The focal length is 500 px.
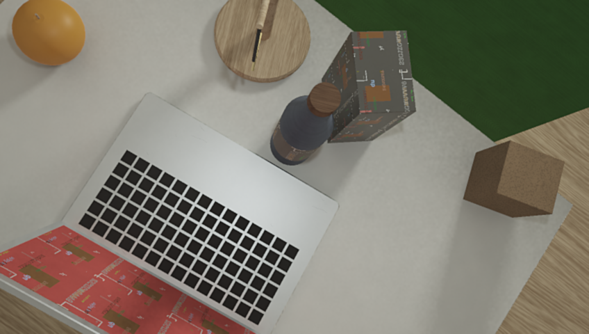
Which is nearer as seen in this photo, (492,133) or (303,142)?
(303,142)

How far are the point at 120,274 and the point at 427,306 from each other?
0.410 m

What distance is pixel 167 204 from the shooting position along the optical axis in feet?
2.131

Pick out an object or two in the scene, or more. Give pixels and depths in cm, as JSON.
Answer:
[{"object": "bottle", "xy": [305, 124], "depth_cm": 52.4}, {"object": "box", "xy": [371, 85], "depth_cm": 55.2}]

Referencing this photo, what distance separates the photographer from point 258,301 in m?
0.647

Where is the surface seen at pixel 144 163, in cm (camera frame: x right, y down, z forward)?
(-19.6, -0.5, 65.2)

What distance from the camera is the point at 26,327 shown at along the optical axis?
1374 mm

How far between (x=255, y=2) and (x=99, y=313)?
0.458 metres

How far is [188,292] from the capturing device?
0.637 m

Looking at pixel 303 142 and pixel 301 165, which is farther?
pixel 301 165

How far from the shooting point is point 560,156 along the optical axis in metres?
1.696

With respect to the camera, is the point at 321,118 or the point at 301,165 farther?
the point at 301,165

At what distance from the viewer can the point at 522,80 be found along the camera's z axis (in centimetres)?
100.3

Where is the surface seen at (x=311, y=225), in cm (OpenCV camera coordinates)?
(2.3, 7.9, 67.4)

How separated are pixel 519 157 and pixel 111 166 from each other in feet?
1.739

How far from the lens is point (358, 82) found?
550 mm

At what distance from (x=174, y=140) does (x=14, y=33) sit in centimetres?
22.9

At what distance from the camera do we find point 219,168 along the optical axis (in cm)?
66.7
